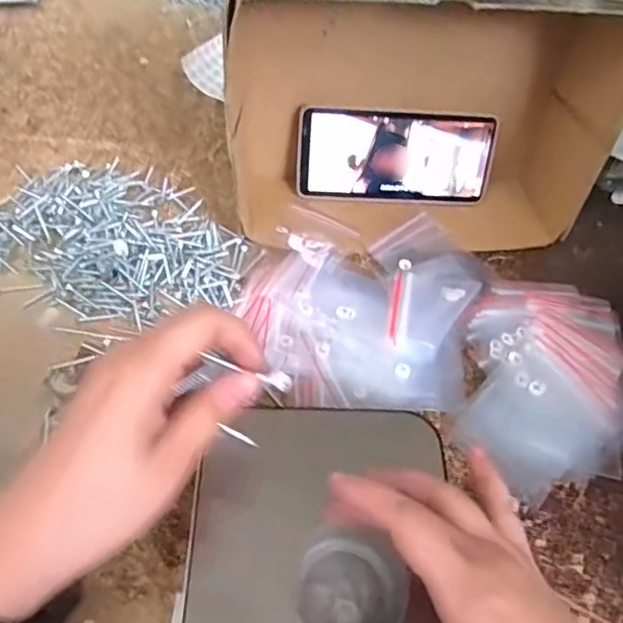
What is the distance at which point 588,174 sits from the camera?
0.446 meters

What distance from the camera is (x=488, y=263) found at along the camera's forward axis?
478 millimetres

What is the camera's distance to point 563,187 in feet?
1.568

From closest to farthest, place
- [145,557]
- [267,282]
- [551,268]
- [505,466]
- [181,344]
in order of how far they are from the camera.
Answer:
[181,344] → [145,557] → [505,466] → [267,282] → [551,268]

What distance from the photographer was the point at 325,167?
1.611 feet

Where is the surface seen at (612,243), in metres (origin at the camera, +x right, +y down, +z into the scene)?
(0.267, -0.060, 0.509)

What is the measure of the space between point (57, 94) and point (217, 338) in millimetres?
447

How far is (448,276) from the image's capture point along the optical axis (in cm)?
46.0

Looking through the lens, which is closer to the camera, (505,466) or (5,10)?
(505,466)

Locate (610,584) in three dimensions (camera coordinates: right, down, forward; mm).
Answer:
(174, 158, 333)

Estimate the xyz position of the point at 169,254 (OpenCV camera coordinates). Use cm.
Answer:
(-10.9, -4.4, 43.9)

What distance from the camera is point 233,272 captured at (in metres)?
0.443

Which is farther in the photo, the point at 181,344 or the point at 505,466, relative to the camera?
the point at 505,466

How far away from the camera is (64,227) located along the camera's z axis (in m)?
0.444

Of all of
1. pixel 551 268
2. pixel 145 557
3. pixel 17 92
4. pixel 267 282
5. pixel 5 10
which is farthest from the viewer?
pixel 5 10

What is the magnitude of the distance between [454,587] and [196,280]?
277mm

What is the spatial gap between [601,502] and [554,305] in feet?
0.495

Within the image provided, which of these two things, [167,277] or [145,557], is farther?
[167,277]

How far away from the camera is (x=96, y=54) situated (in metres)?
0.617

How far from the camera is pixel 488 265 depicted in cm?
47.6

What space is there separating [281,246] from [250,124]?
10.3 centimetres

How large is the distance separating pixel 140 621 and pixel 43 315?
0.723 ft

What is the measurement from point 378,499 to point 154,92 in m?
0.494
